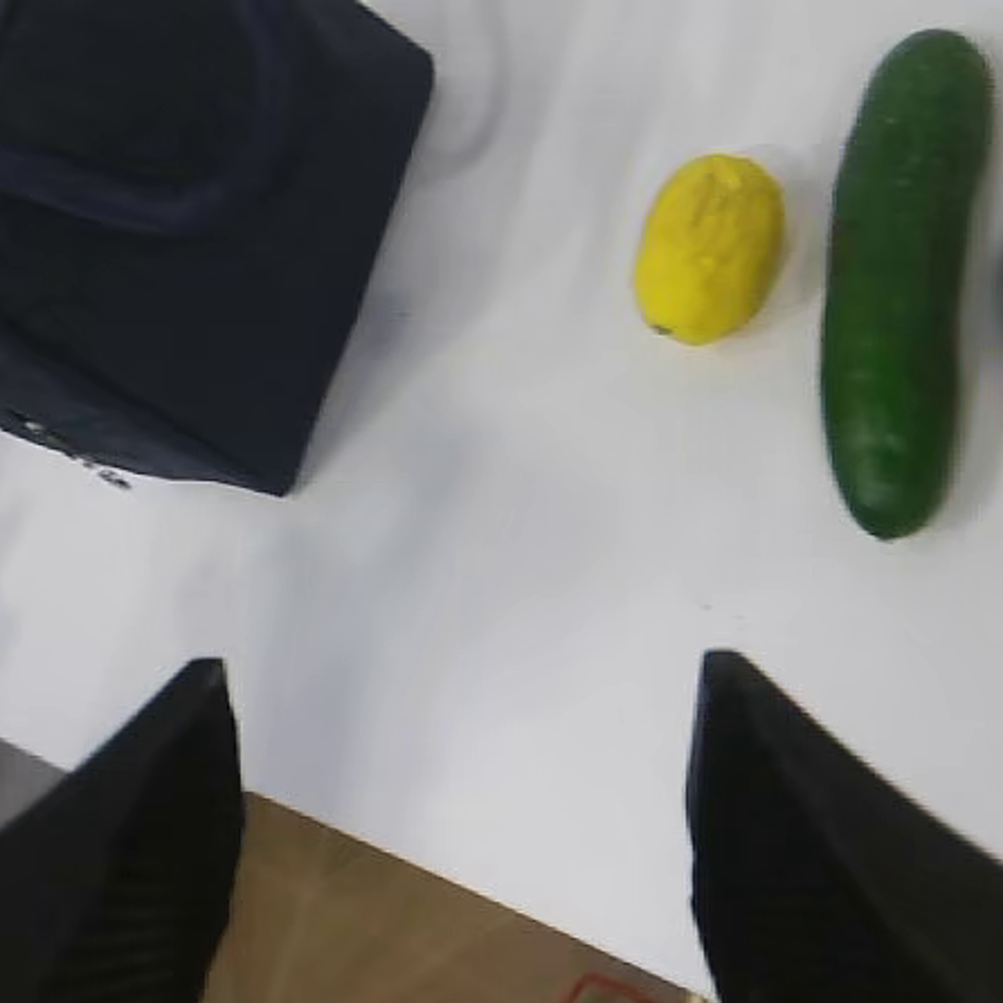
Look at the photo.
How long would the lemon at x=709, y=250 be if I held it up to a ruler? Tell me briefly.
Somewhere around 2.7 inches.
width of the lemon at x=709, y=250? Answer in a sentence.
I'd put it at 1.9 inches.
